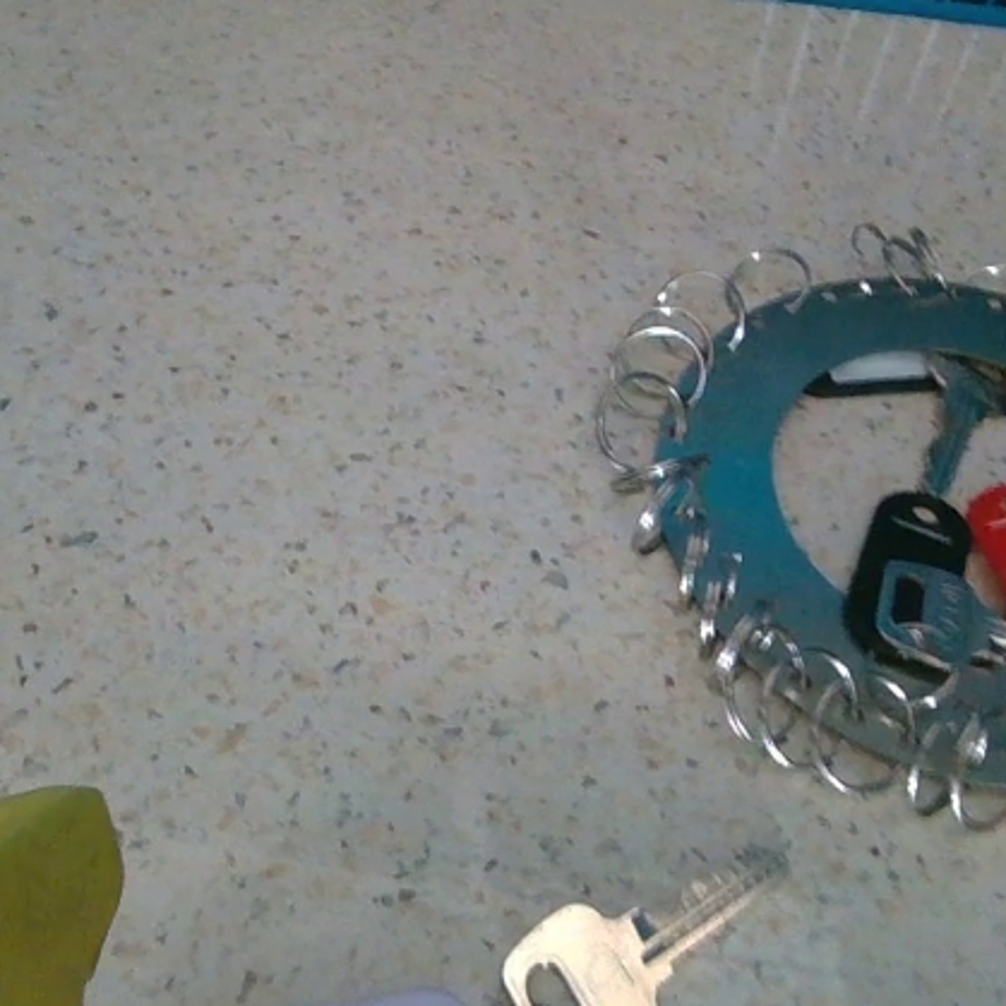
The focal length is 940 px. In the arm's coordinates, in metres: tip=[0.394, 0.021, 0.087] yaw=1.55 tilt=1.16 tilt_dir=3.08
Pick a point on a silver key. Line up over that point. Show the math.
Silver key: at (937, 625)
Going straight down, the gripper lands at: (541, 998)
Error right in the image ≈ 0.080 m
Error up in the image ≈ 0.067 m
Image right, in the arm's axes = (cos(yaw), sin(yaw)) = (cos(1.55), sin(1.55)) = (0.021, 1.000)
Image up, in the arm's axes = (-sin(yaw), cos(yaw)) = (-1.000, 0.021)
Move = error right × image right + error up × image up = 0.080 × (0.021, 1.000) + 0.067 × (-1.000, 0.021) = (-0.065, 0.081) m
New position = tip + move = (0.394, 0.021) + (-0.065, 0.081) = (0.329, 0.102) m
Distance to move = √((-0.065)² + 0.081²) = 0.104 m
Lined up to begin with (within 0.02 m)? 0.104 ≥ 0.02, so no
